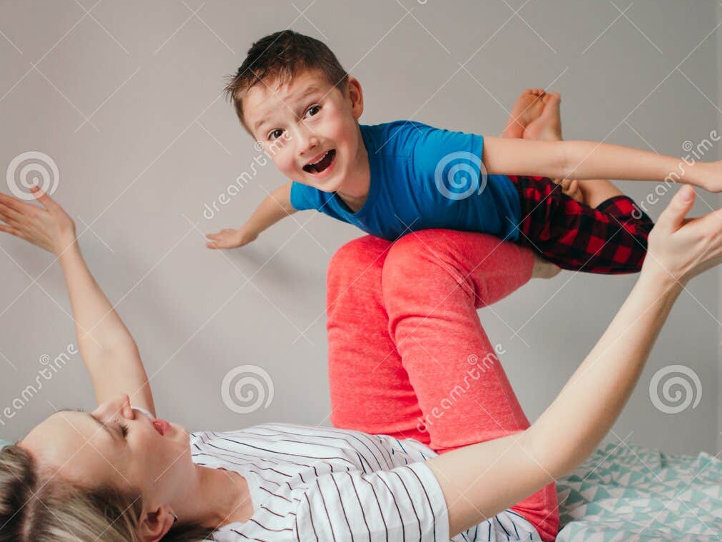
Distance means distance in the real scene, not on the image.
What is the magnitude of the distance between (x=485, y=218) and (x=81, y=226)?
89 cm

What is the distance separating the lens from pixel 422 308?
1346 mm

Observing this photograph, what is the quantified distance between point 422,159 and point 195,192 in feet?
2.28

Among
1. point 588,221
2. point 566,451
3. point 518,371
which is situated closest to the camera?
point 566,451

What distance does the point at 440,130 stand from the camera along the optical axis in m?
1.41

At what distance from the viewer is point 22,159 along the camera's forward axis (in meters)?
1.73

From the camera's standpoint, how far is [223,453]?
128 cm

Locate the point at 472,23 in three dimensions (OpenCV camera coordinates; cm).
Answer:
(31, -70, 234)

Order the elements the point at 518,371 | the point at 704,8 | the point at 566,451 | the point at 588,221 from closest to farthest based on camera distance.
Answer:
the point at 566,451, the point at 588,221, the point at 518,371, the point at 704,8

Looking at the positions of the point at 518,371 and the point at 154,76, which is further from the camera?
the point at 518,371

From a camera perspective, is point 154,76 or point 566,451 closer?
point 566,451

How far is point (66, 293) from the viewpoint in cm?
176

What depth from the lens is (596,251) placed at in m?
1.62

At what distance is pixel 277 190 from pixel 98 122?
0.42 metres

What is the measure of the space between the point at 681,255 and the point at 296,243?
128cm

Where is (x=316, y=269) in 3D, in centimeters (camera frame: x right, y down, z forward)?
(-11, 0, 207)

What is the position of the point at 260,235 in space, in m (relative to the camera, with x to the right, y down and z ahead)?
(-0.25, -0.09, 2.02)

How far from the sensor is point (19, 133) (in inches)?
68.1

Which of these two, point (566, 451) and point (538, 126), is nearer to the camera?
point (566, 451)

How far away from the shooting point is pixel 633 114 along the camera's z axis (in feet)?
8.59

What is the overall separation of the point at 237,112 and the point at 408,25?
36.1 inches

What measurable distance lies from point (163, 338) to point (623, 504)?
1050 millimetres

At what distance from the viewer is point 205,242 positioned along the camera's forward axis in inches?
76.0
